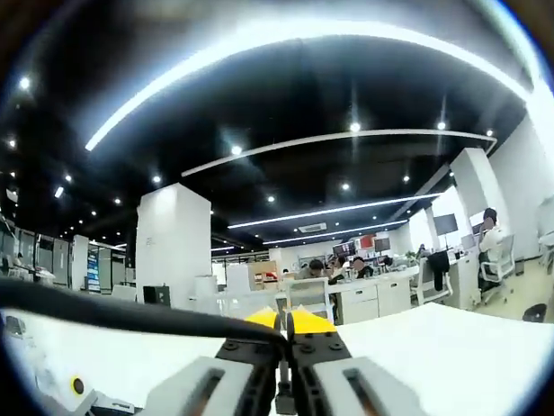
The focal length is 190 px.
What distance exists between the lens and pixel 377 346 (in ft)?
1.149

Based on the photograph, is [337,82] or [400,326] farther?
[337,82]

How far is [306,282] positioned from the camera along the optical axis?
5.826 ft

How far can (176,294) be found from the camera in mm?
2201

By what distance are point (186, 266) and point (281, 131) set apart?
2416mm

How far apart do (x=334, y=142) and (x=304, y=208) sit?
7.380 ft

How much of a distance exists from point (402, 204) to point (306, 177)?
8.953 ft

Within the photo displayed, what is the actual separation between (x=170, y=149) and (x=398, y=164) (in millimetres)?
4151

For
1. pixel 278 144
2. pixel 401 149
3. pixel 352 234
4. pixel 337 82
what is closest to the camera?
pixel 337 82

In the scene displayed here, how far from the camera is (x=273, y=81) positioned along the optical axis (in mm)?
1764

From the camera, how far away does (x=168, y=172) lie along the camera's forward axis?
116.25 inches

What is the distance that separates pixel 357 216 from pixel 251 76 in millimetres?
3797

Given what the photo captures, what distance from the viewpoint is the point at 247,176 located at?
11.332ft

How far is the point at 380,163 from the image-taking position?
3.221 m

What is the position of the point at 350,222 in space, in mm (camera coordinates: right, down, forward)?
(1751, 344, 4301)

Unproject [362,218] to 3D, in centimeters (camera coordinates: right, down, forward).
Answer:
(209.7, 23.6, 431.1)

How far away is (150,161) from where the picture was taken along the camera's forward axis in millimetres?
2613

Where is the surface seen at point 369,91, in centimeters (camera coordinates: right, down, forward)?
(110.0, -144.3, 179.6)

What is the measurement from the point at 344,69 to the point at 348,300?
2498 mm

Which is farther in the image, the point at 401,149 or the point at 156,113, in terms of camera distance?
the point at 401,149

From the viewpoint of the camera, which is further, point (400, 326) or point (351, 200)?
point (351, 200)

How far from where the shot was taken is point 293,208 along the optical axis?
480.5 centimetres

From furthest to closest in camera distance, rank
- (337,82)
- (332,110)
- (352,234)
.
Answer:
(352,234), (332,110), (337,82)
